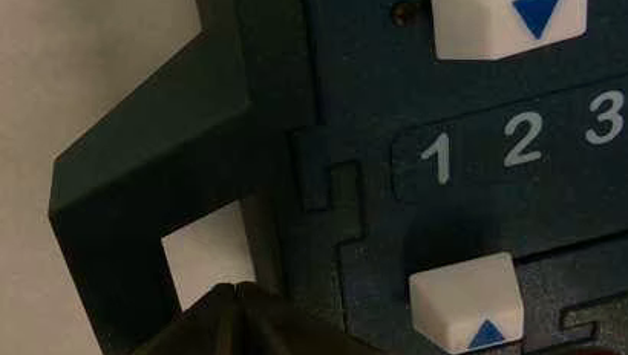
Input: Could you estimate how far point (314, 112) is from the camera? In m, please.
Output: Point (314, 112) lies at roughly 0.105 m from the camera.
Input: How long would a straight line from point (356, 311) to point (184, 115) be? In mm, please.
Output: Between point (356, 311) and point (184, 115), the distance is 51 mm.
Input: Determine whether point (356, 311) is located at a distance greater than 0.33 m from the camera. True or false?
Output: false
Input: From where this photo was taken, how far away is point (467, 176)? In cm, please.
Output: Along the camera's viewing axis, point (467, 176) is 12.1 cm out.
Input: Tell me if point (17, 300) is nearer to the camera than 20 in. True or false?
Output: true
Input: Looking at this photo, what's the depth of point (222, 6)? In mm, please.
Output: Measured from the camera, point (222, 6) is 101 mm away.
